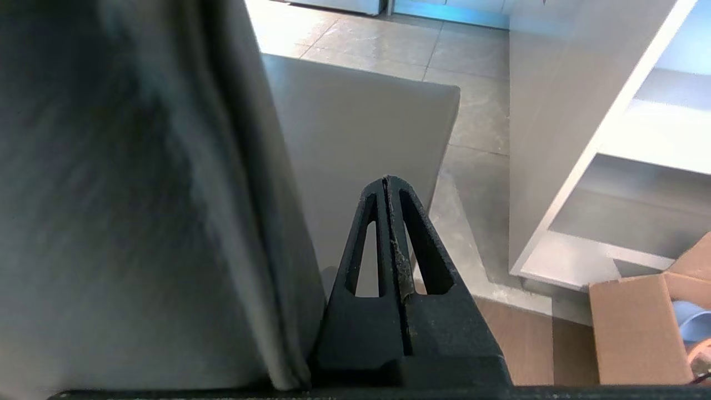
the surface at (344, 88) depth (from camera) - 0.41 meters.
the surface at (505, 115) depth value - 1.50 meters.
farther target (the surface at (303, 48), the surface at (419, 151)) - The surface at (303, 48).
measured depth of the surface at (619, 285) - 0.71 meters.
